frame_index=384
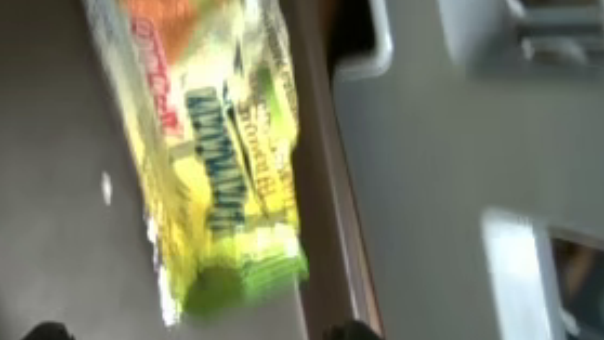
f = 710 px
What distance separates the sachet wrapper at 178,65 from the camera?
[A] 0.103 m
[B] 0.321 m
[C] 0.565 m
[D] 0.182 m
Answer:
D
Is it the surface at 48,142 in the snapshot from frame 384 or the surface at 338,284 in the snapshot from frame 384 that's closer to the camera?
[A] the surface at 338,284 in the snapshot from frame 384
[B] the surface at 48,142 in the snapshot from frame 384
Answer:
B
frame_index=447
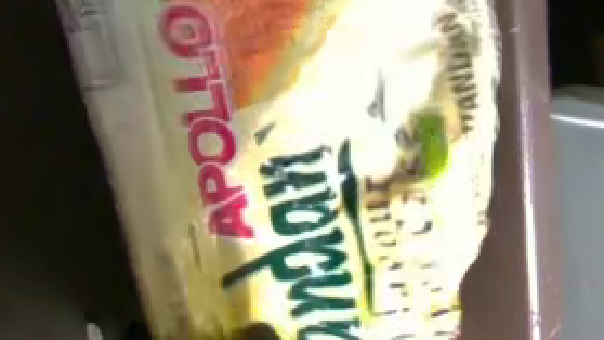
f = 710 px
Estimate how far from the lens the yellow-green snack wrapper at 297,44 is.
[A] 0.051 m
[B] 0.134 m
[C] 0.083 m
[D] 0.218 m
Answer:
C
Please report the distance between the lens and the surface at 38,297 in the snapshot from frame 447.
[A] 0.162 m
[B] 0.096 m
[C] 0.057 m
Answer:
B
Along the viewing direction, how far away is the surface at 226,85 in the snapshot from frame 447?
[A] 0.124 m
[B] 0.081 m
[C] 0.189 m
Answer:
B
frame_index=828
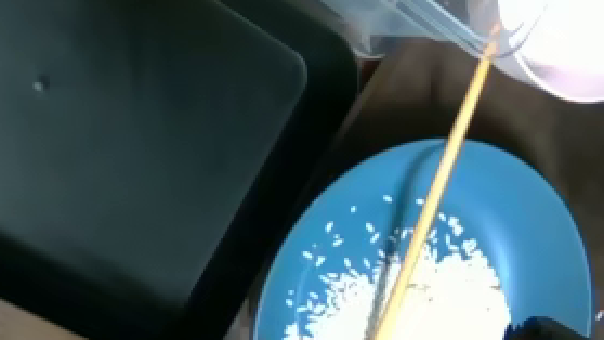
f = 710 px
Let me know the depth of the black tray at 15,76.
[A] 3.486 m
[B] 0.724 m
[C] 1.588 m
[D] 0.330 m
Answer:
D
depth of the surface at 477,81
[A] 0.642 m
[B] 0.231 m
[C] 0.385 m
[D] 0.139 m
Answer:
C
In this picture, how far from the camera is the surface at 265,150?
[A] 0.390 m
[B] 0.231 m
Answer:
A
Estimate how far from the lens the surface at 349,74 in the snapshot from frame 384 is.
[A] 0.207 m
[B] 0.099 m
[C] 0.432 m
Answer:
A
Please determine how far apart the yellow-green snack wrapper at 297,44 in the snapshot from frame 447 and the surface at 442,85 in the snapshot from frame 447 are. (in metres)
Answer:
0.020 m
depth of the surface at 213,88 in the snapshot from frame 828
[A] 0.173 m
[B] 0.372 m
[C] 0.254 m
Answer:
B
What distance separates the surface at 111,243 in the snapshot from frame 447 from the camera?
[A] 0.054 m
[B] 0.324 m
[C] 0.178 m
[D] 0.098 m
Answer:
D
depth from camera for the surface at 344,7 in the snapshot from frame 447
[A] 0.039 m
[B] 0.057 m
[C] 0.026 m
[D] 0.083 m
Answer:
D
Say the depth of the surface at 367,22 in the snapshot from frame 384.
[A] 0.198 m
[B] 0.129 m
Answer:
A
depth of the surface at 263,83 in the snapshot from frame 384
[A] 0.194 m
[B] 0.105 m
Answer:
A
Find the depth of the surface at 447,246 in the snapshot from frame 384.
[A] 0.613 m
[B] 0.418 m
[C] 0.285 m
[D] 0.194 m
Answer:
D
